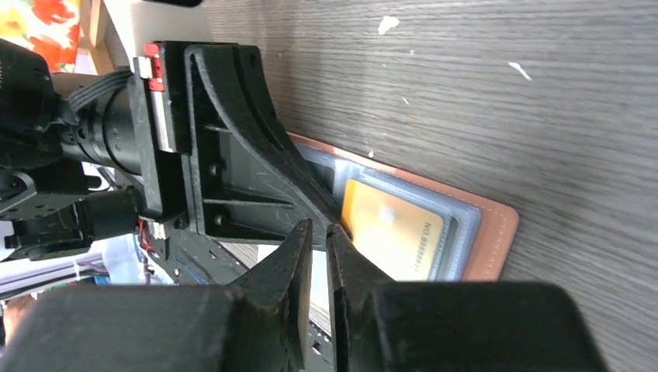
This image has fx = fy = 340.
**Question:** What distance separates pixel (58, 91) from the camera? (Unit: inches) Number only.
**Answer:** 7.4

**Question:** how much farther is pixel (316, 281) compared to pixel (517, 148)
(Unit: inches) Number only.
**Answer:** 3.9

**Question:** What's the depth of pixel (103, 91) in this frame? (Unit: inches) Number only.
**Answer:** 7.1

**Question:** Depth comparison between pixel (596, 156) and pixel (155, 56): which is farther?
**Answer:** pixel (155, 56)

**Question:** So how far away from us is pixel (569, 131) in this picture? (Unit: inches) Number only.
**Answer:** 4.5

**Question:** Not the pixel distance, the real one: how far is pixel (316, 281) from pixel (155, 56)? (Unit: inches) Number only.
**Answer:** 6.3

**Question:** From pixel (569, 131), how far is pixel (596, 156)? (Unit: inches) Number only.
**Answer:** 0.5

